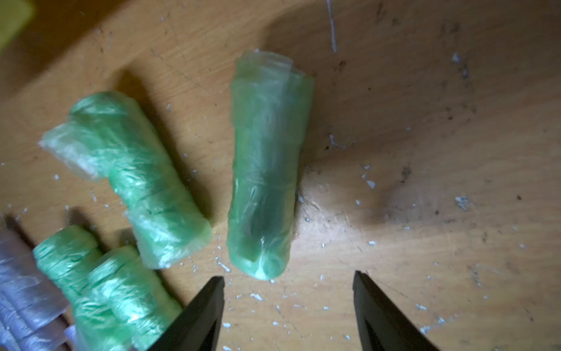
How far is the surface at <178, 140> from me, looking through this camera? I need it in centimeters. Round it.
14cm
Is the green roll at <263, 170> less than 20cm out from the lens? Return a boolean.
True
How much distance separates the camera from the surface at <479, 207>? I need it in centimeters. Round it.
10cm
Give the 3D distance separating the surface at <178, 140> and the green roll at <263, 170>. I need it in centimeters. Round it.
8cm
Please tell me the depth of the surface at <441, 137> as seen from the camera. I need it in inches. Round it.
4in
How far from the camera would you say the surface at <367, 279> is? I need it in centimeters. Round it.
9cm
